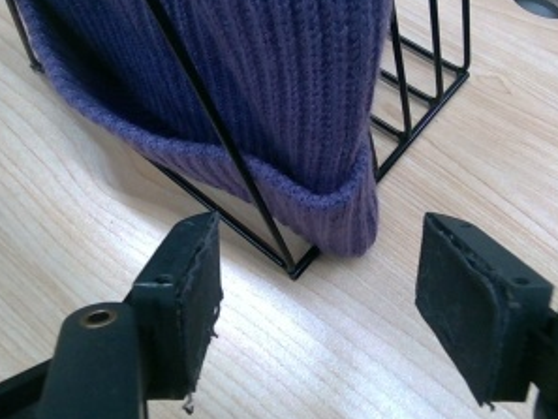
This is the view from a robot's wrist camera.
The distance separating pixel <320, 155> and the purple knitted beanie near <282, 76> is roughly 0.9 in.
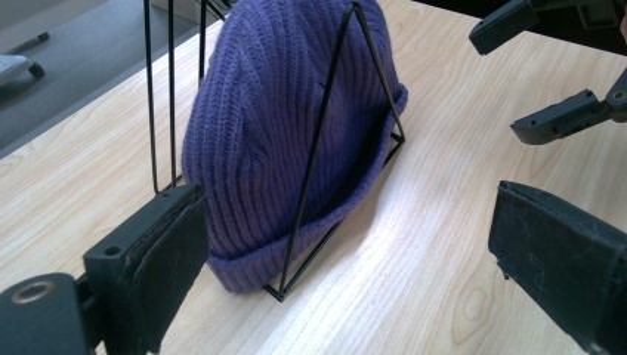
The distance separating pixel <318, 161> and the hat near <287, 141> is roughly 1.8 in.
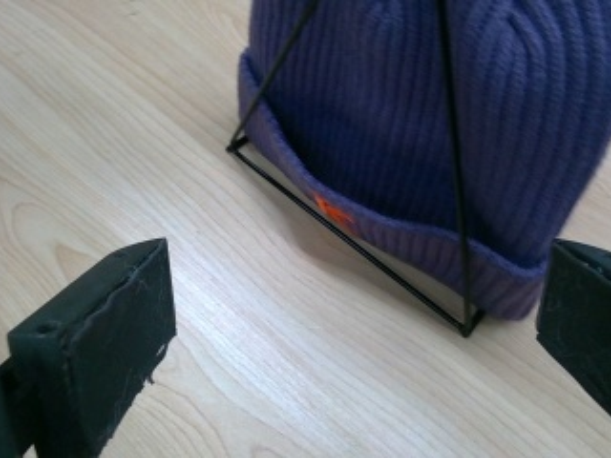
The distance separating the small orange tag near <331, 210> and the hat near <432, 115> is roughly 2.9 in.
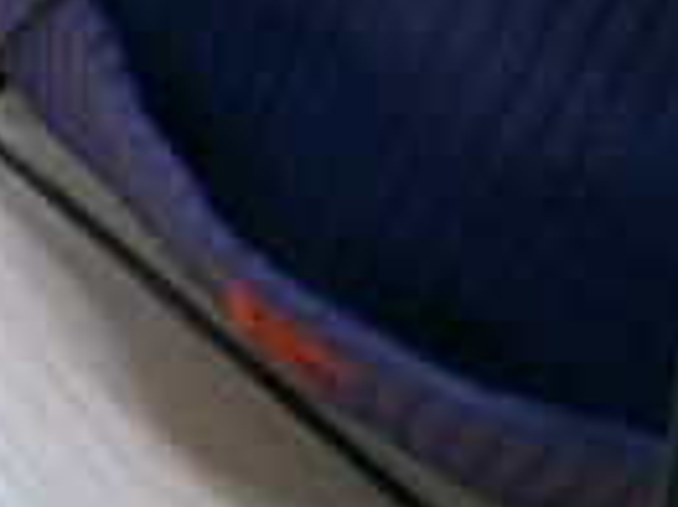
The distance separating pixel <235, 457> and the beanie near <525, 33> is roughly 3.8 in.
